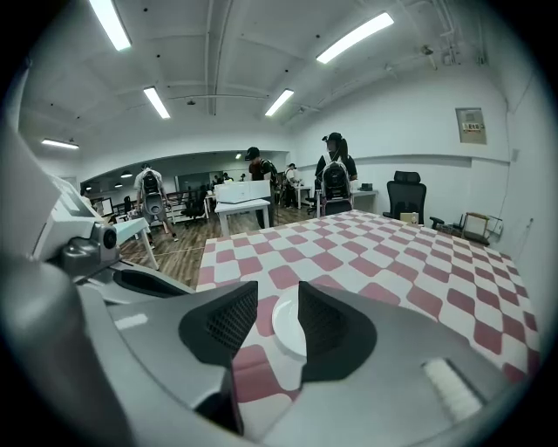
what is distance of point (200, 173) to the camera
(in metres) ~4.29 meters
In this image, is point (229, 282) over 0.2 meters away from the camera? yes
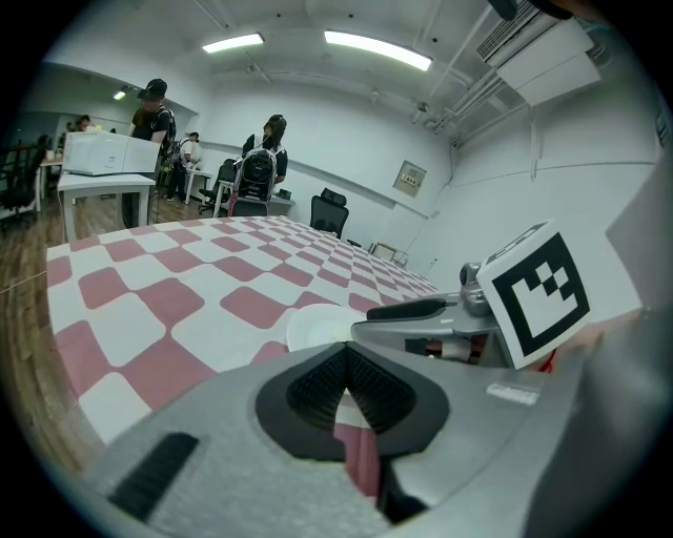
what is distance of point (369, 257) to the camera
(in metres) ~0.82 meters
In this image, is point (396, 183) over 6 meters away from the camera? no
